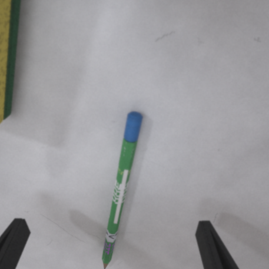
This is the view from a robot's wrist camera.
Say the depth of the pencil at pixel (121, 182). Roughly 4 in
Which is the far one, the spot at (0, 88) or the spot at (192, 234)? The spot at (192, 234)
Estimate the distance from the camera to the spot at (131, 111). Roughly 4 in
whether the spot at (21, 53) is farther from the viewer than the spot at (127, 199)
Write 1 for yes and 0 for no. 0
Give me the depth of the spot at (101, 59). Roughly 3 in
the depth at the spot at (234, 119)? Roughly 4 in
